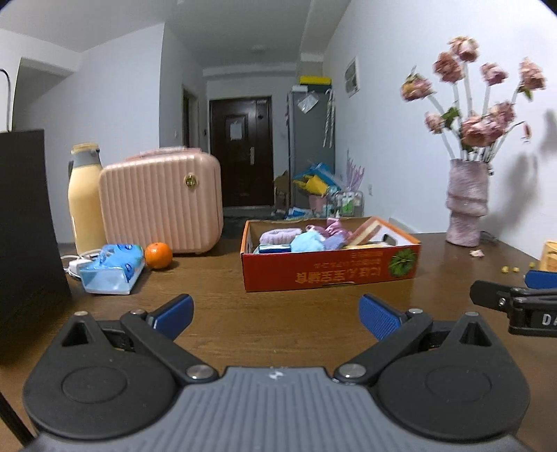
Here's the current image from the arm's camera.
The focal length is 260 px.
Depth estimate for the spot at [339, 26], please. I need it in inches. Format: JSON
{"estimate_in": 84.2}
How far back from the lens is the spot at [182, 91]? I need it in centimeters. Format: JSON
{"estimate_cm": 306.4}
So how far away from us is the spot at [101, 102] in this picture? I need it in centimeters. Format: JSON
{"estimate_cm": 227.7}
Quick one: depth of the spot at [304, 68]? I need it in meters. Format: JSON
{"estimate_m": 3.297}
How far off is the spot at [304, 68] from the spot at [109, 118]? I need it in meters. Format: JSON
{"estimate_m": 2.761}
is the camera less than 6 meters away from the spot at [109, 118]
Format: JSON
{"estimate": true}
